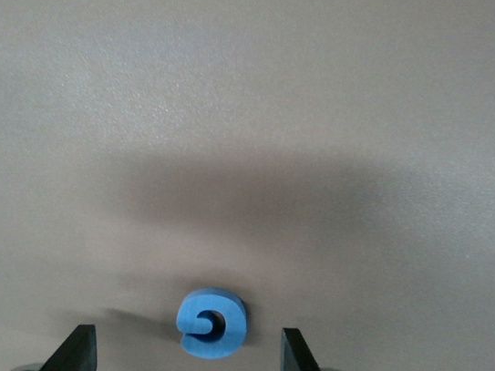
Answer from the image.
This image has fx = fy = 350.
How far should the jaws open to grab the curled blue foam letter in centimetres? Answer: Approx. 3.2 cm.
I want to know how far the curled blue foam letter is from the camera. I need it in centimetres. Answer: Approx. 16.2 cm.
